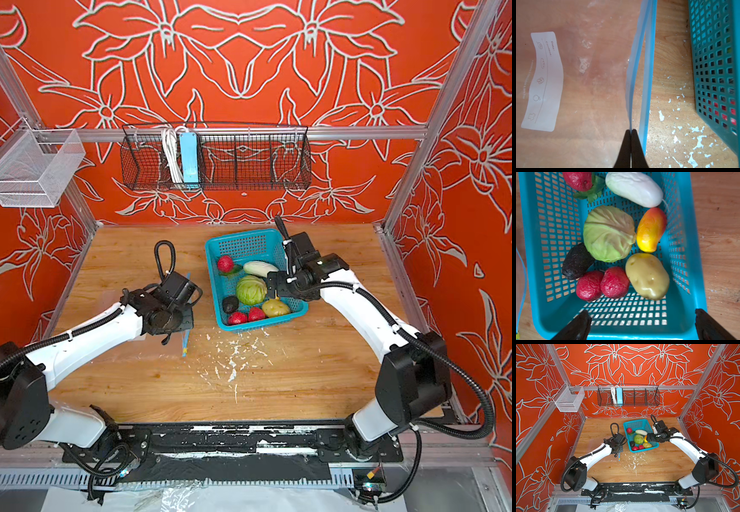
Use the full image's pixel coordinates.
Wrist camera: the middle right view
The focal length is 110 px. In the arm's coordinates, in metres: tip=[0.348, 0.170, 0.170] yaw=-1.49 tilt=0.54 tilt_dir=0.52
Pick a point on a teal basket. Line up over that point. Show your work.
Teal basket: at (642, 336)
Spot straight below the gripper: (655, 284)
Offset right in the image ≈ -0.011 m
Offset up in the image ≈ -0.052 m
Image right, in the arm's axes = (cos(yaw), sin(yaw)) = (cos(-1.49), sin(-1.49)) = (0.081, -0.997)
Image up, in the arm's axes = (-sin(yaw), cos(yaw)) = (0.997, 0.081)
Move = offset right × image right + offset up × image up = -0.011 × (0.081, -0.997) + (-0.052) × (0.997, 0.081) = (-0.053, 0.007) m
New position = tip + move = (0.348, 0.170) + (-0.053, 0.007) = (0.295, 0.177) m
Distance to move = √((-0.053)² + 0.007²) = 0.053 m
Lined up before moving (within 0.02 m)? 0.053 ≥ 0.02, so no
